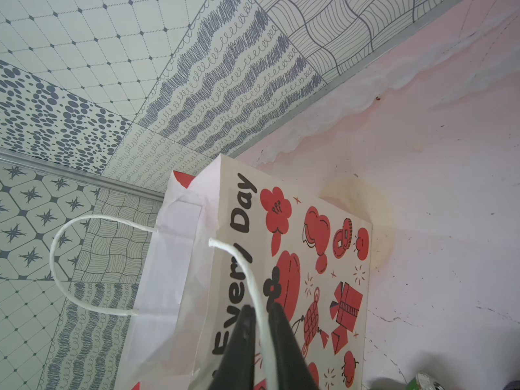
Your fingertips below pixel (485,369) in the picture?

No.

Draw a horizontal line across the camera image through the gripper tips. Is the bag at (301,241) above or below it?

Above.

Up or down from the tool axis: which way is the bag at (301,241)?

Down.

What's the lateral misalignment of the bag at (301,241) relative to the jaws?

Right 4 cm.

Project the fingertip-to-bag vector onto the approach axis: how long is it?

11 cm.

